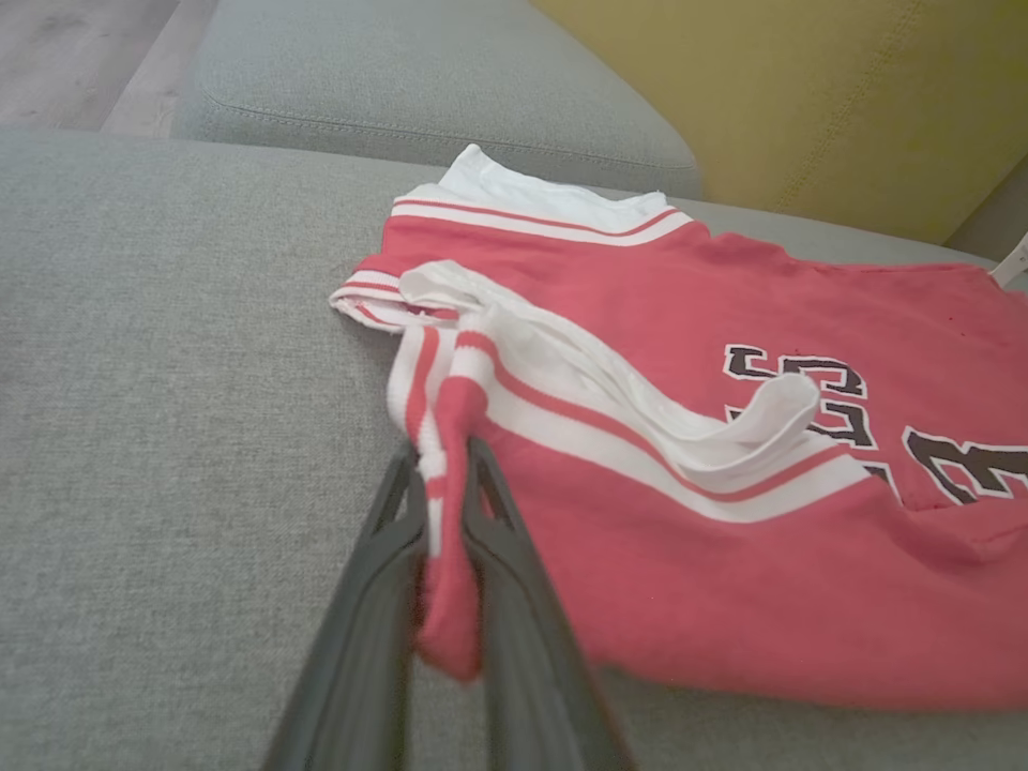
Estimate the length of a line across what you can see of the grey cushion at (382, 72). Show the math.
Physical size ≈ 50.3 cm
Opposite edges: (201, 51), (646, 103)
Size in the image = √((646 − 201)² + (103 − 51)²) = 448 px
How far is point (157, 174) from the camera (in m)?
0.258
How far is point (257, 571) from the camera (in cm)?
13.1
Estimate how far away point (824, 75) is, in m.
0.493
